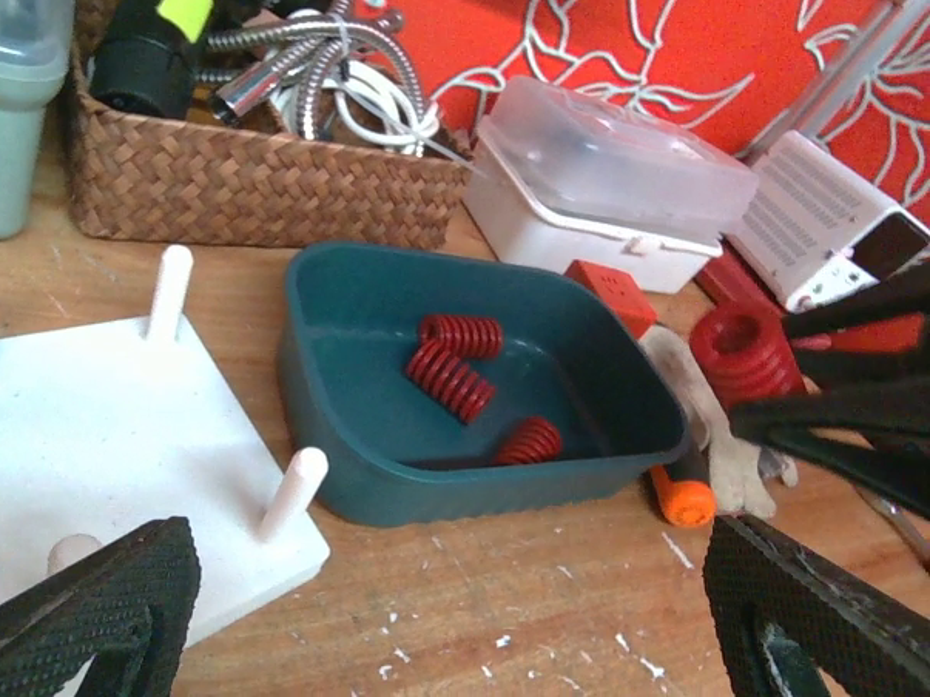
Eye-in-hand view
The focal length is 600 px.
> Work out where to send the fingers, relative to themselves, to reach the wicker basket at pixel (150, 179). Answer in a sentence.
The gripper-frame move from the fingertips to the wicker basket is 173 mm to the left, 4 mm up and 271 mm forward.
